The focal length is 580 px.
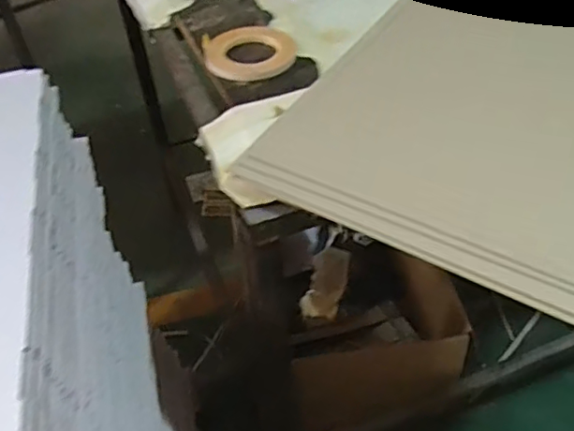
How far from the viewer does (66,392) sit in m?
0.513

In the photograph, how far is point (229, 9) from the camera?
35.36 inches

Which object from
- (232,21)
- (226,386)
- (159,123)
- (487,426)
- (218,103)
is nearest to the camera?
(218,103)

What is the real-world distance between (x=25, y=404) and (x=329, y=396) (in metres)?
1.051

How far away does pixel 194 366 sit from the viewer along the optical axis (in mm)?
1544

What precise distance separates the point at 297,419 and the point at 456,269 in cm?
90.6

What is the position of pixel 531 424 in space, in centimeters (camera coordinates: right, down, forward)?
(56.1, 48.0, 133.5)

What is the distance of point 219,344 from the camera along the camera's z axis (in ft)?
5.084

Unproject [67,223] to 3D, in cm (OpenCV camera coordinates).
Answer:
(-24.9, 0.9, 66.2)

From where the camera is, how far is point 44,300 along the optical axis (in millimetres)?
508

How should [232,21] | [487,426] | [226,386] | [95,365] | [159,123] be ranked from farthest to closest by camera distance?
[159,123] → [226,386] → [487,426] → [232,21] → [95,365]

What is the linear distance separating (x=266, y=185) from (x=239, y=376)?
38.89 inches

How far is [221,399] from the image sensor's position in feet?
4.845

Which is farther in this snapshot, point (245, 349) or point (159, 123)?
point (159, 123)

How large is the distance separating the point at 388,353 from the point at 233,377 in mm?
403

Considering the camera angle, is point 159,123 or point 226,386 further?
point 159,123

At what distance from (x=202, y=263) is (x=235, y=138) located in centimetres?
95.9

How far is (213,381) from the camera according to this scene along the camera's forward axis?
4.943 feet

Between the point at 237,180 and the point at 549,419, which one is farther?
the point at 549,419

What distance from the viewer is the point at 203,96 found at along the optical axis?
2.457 feet

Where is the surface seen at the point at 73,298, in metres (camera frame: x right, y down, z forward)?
(-0.221, 0.086, 0.602)

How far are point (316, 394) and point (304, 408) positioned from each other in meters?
0.042

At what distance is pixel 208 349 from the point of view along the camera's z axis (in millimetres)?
1559
